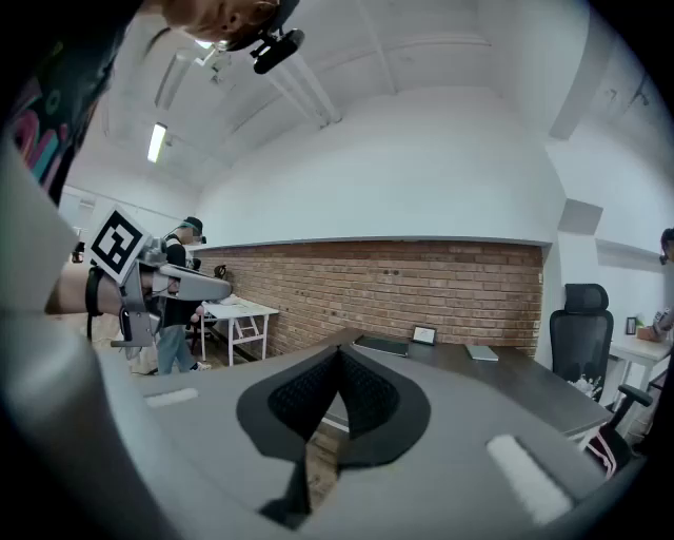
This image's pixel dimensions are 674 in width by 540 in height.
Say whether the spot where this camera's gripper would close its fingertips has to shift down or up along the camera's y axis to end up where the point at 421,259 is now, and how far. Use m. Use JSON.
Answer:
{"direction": "up", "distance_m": 0.099}

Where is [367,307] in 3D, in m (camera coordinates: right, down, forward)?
(0.196, 0.286, 1.094)

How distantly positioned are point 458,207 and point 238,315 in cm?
165.6

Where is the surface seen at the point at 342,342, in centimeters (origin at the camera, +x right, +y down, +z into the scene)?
(1.9, 42.2, 84.0)

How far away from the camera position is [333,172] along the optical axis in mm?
1238

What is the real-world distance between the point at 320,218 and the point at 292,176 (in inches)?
27.50

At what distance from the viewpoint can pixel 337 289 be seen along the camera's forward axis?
121.8cm

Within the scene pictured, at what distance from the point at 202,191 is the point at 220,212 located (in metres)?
2.102

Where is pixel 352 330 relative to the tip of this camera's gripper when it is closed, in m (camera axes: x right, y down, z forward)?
(0.098, 0.394, 0.961)

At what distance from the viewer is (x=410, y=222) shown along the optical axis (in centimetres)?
90.8

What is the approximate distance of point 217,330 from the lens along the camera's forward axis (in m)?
1.977

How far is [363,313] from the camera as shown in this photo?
1.097 metres

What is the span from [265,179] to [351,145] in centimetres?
113.4

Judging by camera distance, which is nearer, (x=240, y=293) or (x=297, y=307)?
(x=297, y=307)

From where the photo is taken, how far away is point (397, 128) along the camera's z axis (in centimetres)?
101.6

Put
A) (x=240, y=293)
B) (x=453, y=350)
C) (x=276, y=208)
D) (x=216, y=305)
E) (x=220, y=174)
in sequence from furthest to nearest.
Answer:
1. (x=220, y=174)
2. (x=240, y=293)
3. (x=276, y=208)
4. (x=216, y=305)
5. (x=453, y=350)

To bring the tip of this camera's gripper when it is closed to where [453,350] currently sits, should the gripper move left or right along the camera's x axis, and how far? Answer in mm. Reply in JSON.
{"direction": "right", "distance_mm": 639}

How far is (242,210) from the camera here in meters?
1.853

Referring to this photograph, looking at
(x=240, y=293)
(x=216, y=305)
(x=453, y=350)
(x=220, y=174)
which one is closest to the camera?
(x=453, y=350)

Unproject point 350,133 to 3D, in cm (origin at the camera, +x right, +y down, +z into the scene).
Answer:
(10.1, -125.1, 122.7)

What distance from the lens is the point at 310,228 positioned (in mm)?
1259

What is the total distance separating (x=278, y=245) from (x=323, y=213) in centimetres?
66.5

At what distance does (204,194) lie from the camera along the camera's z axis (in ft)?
10.130

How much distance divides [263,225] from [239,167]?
175.4 centimetres

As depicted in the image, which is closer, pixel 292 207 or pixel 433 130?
pixel 433 130

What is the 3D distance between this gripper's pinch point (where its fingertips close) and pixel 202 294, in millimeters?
168
